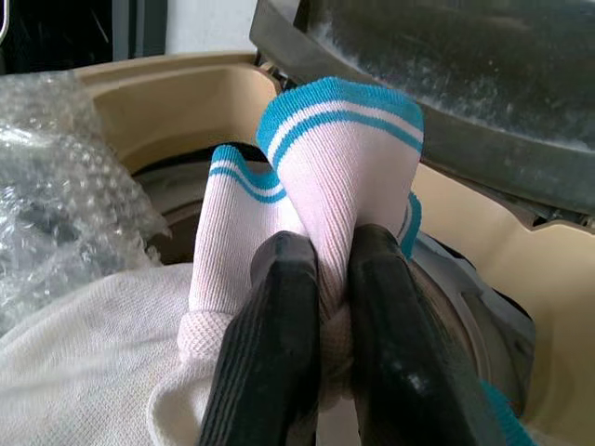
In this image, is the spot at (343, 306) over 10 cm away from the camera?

nope

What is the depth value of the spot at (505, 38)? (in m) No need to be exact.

0.33 m

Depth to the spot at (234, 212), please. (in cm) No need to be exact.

10 cm

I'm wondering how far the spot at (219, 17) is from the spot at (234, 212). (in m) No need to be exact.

0.68 m

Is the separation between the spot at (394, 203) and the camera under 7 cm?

nope

